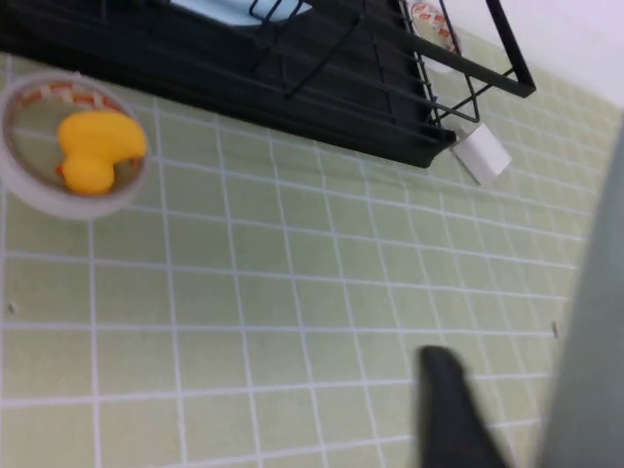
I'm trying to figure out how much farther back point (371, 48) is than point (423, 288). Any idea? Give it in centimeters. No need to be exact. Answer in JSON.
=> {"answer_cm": 9}
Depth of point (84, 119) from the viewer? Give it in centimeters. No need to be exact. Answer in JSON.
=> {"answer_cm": 36}
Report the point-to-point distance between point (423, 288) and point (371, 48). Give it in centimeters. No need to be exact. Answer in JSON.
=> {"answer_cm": 27}
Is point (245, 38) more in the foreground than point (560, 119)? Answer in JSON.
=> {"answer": true}
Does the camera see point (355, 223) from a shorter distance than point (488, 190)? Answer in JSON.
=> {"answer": true}
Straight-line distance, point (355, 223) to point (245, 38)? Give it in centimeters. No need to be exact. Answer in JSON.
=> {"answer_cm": 18}
